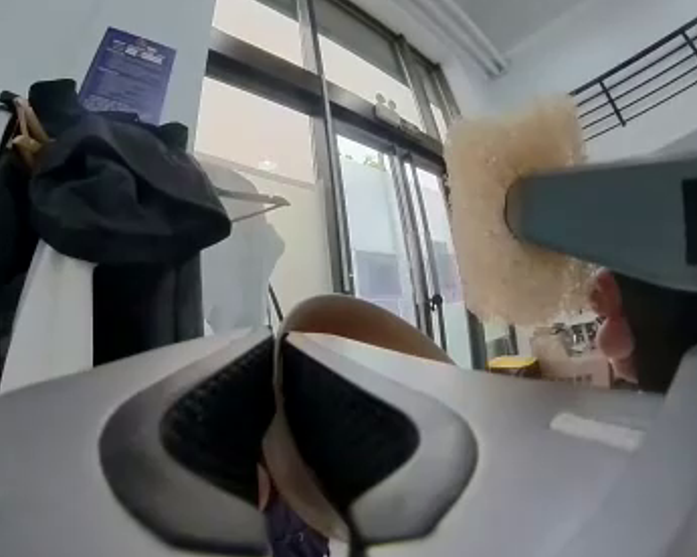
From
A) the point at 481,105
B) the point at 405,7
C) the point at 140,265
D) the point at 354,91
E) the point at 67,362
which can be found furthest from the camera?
the point at 481,105

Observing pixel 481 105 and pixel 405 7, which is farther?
pixel 481 105

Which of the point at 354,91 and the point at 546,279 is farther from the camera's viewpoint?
the point at 354,91

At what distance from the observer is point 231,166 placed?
143.0 cm

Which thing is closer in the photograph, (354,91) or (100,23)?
(100,23)

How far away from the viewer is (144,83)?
76.5 centimetres

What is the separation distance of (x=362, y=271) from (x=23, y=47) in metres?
2.067

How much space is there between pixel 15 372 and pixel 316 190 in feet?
5.748

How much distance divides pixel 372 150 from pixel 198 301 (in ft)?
7.173

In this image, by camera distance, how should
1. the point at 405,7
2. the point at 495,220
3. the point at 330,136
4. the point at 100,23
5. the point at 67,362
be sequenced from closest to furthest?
the point at 495,220, the point at 67,362, the point at 100,23, the point at 330,136, the point at 405,7

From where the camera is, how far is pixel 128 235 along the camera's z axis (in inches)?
15.38

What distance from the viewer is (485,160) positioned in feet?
0.367

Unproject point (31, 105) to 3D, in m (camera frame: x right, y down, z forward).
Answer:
(-0.649, -0.314, 0.333)

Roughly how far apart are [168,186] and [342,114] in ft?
6.521

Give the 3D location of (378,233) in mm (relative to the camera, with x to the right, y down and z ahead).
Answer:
(221, -318, 2204)

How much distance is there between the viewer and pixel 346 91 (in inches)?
82.88

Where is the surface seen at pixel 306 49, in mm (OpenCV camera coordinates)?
(-265, -1831, 1966)

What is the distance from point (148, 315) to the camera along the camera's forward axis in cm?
48.6

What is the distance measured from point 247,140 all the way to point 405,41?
3.485 metres

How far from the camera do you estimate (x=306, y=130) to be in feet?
6.220

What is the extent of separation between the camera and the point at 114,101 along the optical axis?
68.8 cm

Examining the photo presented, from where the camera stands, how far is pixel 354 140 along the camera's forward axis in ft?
7.255

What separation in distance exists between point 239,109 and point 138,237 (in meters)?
1.484
